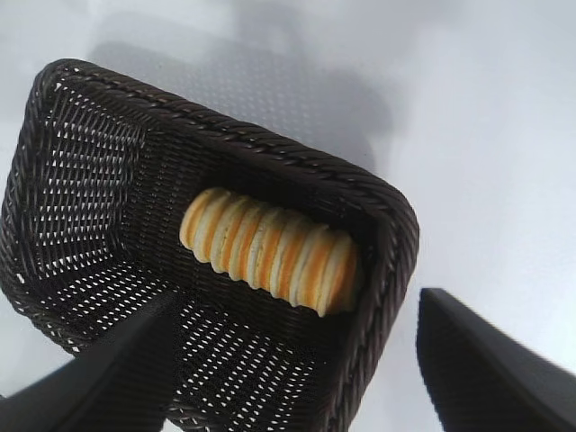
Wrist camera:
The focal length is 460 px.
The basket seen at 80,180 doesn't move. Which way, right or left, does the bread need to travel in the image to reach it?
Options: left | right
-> left
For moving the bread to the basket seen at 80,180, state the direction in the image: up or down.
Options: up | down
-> up
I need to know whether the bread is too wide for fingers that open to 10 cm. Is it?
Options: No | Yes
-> No
